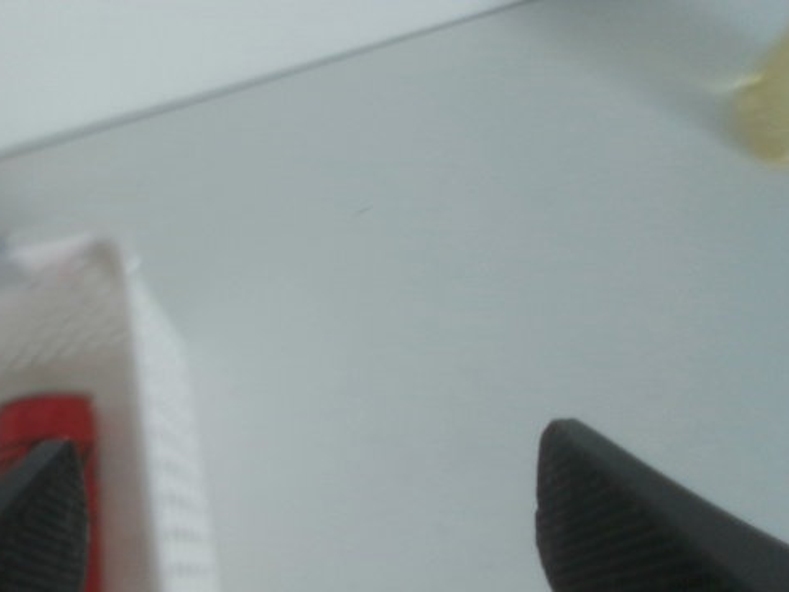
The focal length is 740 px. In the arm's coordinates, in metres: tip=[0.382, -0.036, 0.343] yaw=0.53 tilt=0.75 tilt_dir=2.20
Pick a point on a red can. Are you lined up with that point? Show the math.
Red can: pixel (48, 416)
Going straight down, the gripper lands at: (368, 561)
Offset right in the picture ≈ -0.176 m
Offset up in the picture ≈ 0.083 m
Picture right, in the arm's axes = (cos(yaw), sin(yaw)) = (cos(0.53), sin(0.53)) = (0.863, 0.506)
Picture up, in the arm's axes = (-sin(yaw), cos(yaw)) = (-0.506, 0.863)
Move = offset right × picture right + offset up × picture up = -0.176 × (0.863, 0.506) + 0.083 × (-0.506, 0.863) = (-0.194, -0.017) m
Target = tip + move = (0.382, -0.036) + (-0.194, -0.017) = (0.188, -0.053) m
Distance to move = √((-0.194)² + (-0.017)²) = 0.195 m
Lined up (within 0.02 m)? 0.195 ≥ 0.02, so no
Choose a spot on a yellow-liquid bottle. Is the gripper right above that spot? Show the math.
Yellow-liquid bottle: pixel (778, 99)
Going straight down, the gripper lands at: (368, 561)
Offset right in the picture ≈ 0.257 m
Offset up in the picture ≈ 0.246 m
Picture right, in the arm's axes = (cos(yaw), sin(yaw)) = (cos(0.53), sin(0.53)) = (0.863, 0.506)
Picture up, in the arm's axes = (-sin(yaw), cos(yaw)) = (-0.506, 0.863)
Move = offset right × picture right + offset up × picture up = 0.257 × (0.863, 0.506) + 0.246 × (-0.506, 0.863) = (0.097, 0.342) m
Target = tip + move = (0.382, -0.036) + (0.097, 0.342) = (0.479, 0.306) m
Distance to move = √(0.097² + 0.342²) = 0.355 m
Lined up (within 0.02 m)? 0.355 ≥ 0.02, so no
